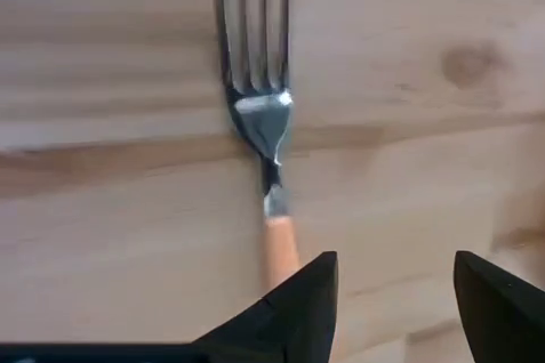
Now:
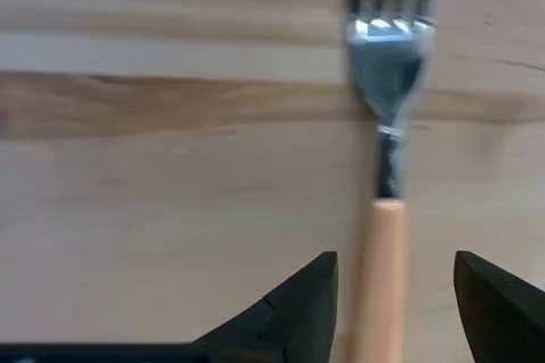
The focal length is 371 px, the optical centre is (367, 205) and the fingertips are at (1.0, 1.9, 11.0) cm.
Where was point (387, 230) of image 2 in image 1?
[281, 239]
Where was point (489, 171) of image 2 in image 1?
[364, 185]
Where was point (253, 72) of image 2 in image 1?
[151, 133]
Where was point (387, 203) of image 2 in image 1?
[278, 219]
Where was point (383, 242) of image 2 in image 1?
[277, 249]
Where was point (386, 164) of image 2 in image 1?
[271, 190]
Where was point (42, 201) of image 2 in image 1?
out of view
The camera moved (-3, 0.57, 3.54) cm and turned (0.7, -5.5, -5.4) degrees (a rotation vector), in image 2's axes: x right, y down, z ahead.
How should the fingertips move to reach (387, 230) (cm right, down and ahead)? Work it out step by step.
Same point in image 1: (281, 239)
Lens distortion: small
Without the rotation = (281, 239) rotated by (-0.7, 5.5, 5.4) degrees = (315, 236)
Parallax in x = 315 − 387 = -72 px
Pixels from centre = 315 − 367 = -52 px
Depth = (focal length × move right − pixels from centre × move ahead) ÷ parallax = (371 × (-3) − (-52) × 3.54) ÷ (-72) = (-1113 − (-184.08)) ÷ (-72) = -928.92 ÷ (-72) = 12.9 cm
Right of the camera = (x − centre x) × depth ÷ focal length = (387 − 367) × 12.9 ÷ 371 = 0.7 cm
Down from the camera = (y − centre y) × depth ÷ focal length = (230 − 205) × 12.9 ÷ 371 = 0.9 cm
Offset = (right, down, depth) − fingertips = (0.7, 0.9, 12.9) − (1.0, 1.9, 11.0) = (-0.3, -1.0, 1.9) cm
If I closed now, would that point be between the fingertips? no
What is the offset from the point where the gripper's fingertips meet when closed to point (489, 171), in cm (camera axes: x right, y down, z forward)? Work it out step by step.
Same point in image 1: (364, 185)
Lens distortion: small
Without the rotation = (364, 185) rotated by (-0.7, 5.5, 5.4) degrees = (401, 191)
Parallax in x = 401 − 489 = -88 px
Pixels from centre = 401 − 367 = 34 px
Depth = (focal length × move right − pixels from centre × move ahead) ÷ parallax = (371 × (-3) − 34 × 3.54) ÷ (-88) = (-1113 − 120.36) ÷ (-88) = -1233.36 ÷ (-88) = 14.0 cm
Right of the camera = (x − centre x) × depth ÷ focal length = (489 − 367) × 14.0 ÷ 371 = 4.6 cm
Down from the camera = (y − centre y) × depth ÷ focal length = (171 − 205) × 14.0 ÷ 371 = -1.3 cm
Offset = (right, down, depth) − fingertips = (4.6, -1.3, 14.0) − (1.0, 1.9, 11.0) = (3.6, -3.2, 3.0) cm
If I closed now, would that point be between the fingertips? no
